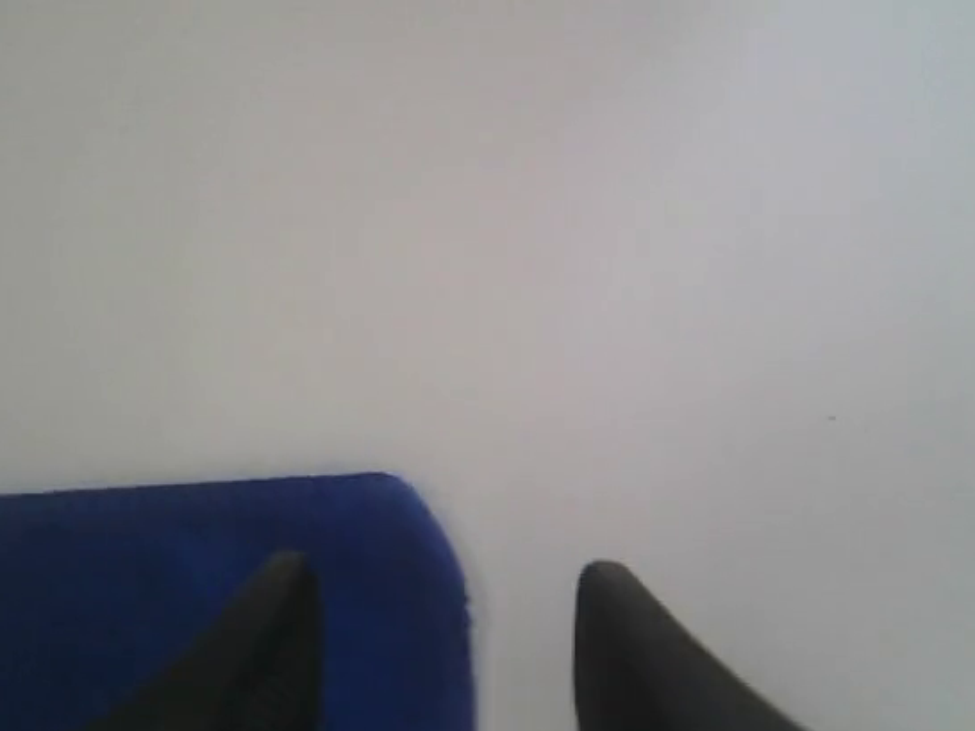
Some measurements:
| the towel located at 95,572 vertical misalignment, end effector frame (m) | down 0.026 |
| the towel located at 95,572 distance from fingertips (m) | 0.094 |
